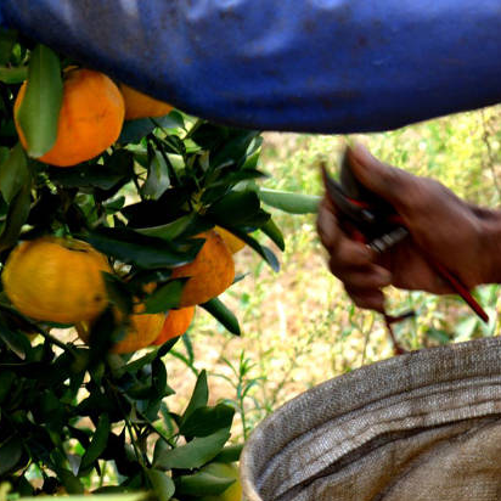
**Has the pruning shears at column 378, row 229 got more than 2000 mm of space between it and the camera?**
No.

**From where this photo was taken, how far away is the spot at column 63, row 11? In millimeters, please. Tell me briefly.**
About 1066 mm.

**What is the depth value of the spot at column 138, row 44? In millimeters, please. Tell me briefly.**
About 1066 mm from the camera.

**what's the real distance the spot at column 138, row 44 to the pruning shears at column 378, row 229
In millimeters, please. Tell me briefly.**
About 300 mm, straight-line.

